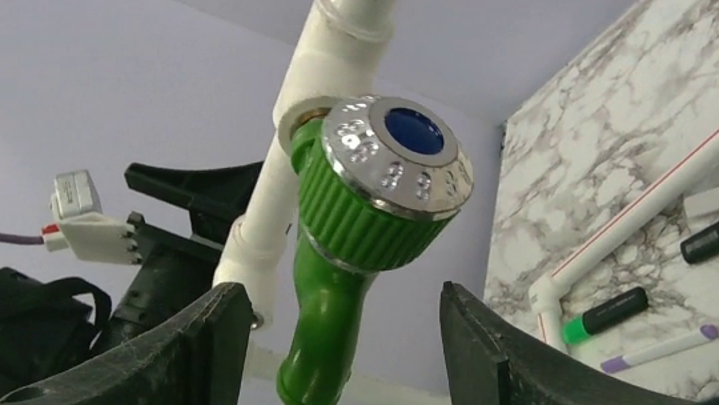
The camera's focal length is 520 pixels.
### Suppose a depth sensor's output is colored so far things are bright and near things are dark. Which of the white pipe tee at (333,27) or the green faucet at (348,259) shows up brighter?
the white pipe tee

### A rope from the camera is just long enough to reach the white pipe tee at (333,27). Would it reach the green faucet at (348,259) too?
yes

